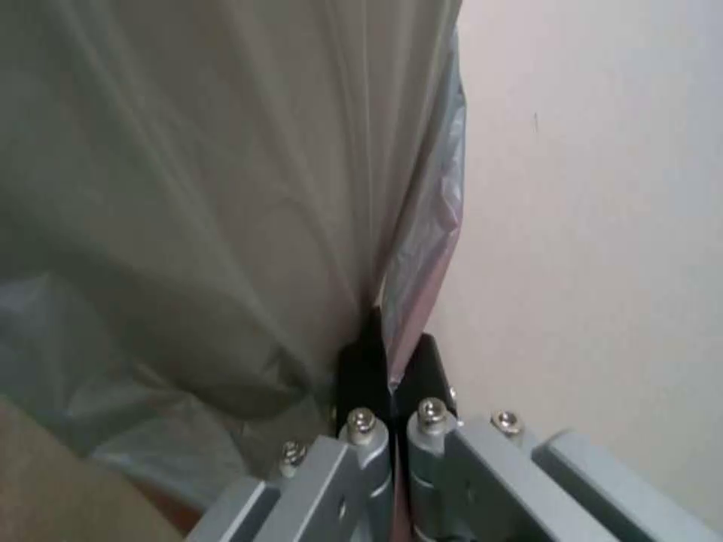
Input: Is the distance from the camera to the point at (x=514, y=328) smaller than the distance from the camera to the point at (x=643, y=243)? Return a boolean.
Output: false
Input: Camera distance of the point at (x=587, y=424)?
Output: approximately 579 mm
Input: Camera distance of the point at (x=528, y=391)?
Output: approximately 611 mm
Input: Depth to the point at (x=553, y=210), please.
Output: approximately 549 mm
